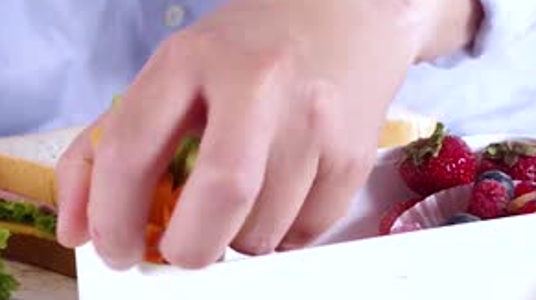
- How wide do my fingers need to spread to hold the strawberry at (437, 162)? Tell me briefly.
- Around 0.024 m, I'd say.
- How far is it from the strawberry at (437, 162) over to the white plastic container at (374, 291)? Tell me briefly.
- 0.073 m
- Compute the depth of the white plastic container at (374, 291) in camera coordinates. Tell me briefly.
- I'd estimate 0.657 m.
